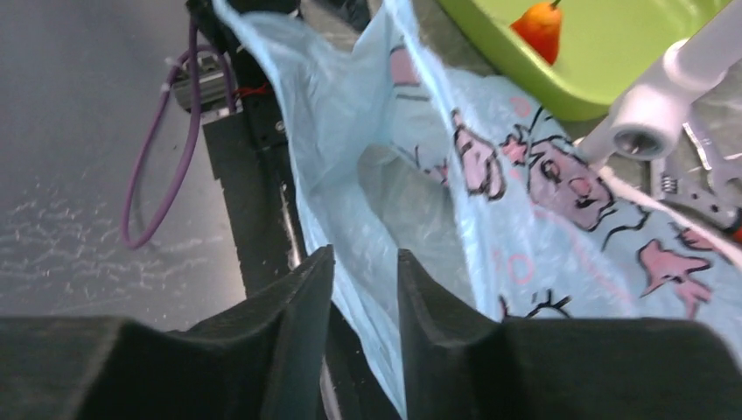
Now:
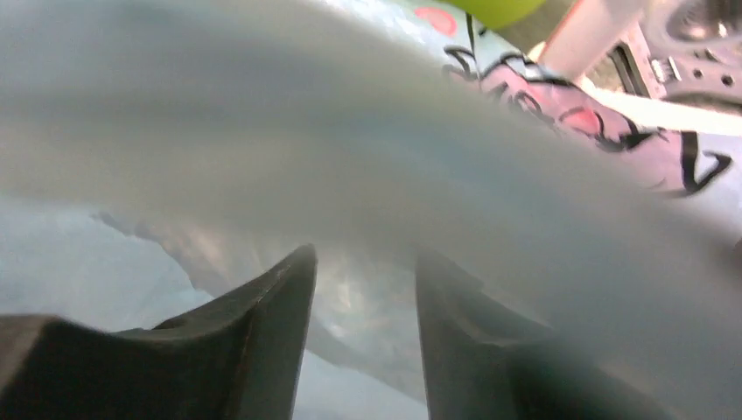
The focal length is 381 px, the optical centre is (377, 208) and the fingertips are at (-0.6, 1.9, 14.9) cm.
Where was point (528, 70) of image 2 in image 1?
[565, 147]
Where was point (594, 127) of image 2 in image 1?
[584, 191]
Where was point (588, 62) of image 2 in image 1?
[602, 155]
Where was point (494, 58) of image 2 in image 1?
[547, 136]
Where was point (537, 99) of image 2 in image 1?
[561, 166]
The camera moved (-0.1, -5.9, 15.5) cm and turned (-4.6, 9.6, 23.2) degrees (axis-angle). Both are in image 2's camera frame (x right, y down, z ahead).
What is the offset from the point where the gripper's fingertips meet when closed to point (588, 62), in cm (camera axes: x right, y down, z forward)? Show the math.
Same point in image 1: (602, 155)
Lens distortion: small
Corrected for the turn = (602, 155) rotated by (4.6, -9.6, -23.2) degrees = (487, 61)
Parallax in x = 487 - 588 = -101 px
Pixels from centre = 487 - 377 = 110 px
Depth = (focal length · move right - pixels from centre · move ahead) / parallax = (381 · (-0.1) - 110 · 15.5) / (-101) = (-38.1 - 1705) / (-101) = -1743.1 / (-101) = 17.3 cm
Right of the camera = (x - centre x) · depth / focal length = (588 - 377) · 17.3 / 381 = 9.6 cm
Down from the camera = (y - centre y) · depth / focal length = (62 - 208) · 17.3 / 381 = -6.6 cm
From the fingertips = (right, down, depth) - fingertips = (9.6, -6.6, 17.3) - (-0.6, 1.9, 14.9) = (10.2, -8.5, 2.4) cm
Would the fingertips close on that exact spot? no
